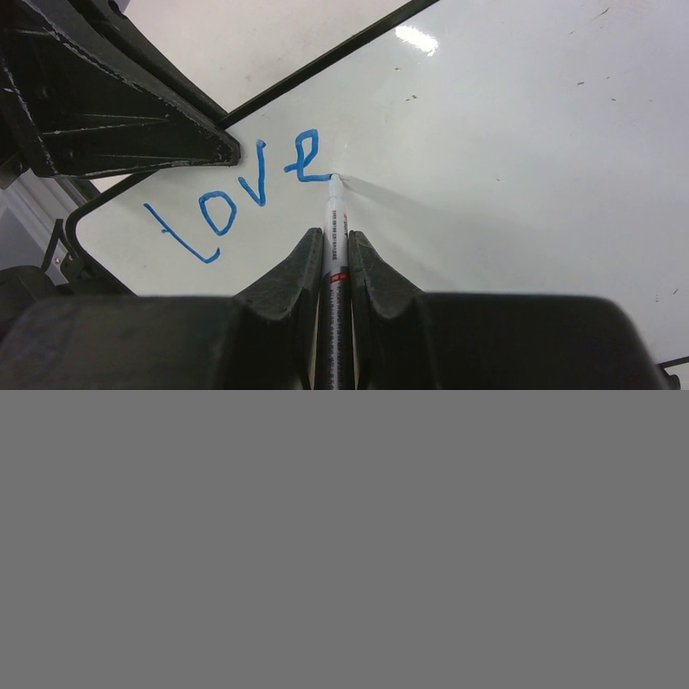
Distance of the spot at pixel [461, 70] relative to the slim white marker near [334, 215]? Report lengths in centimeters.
8.7 centimeters

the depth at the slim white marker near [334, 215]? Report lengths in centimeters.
14.8 centimeters

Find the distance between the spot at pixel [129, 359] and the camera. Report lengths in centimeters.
2.9 centimeters

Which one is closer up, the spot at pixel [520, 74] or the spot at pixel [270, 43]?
the spot at pixel [520, 74]

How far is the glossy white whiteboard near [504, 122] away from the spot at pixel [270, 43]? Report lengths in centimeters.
30.6 centimeters

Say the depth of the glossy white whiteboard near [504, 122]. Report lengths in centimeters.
16.7 centimeters

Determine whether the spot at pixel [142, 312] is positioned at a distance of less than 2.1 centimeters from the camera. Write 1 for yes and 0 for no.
0

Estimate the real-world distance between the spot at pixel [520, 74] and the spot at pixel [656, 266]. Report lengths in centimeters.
15.0 centimeters

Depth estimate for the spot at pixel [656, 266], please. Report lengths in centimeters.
20.5 centimeters

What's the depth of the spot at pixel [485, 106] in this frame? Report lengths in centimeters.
16.4 centimeters

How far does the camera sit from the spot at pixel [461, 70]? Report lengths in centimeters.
15.8 centimeters

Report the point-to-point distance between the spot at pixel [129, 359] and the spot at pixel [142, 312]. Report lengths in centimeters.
0.4 centimeters

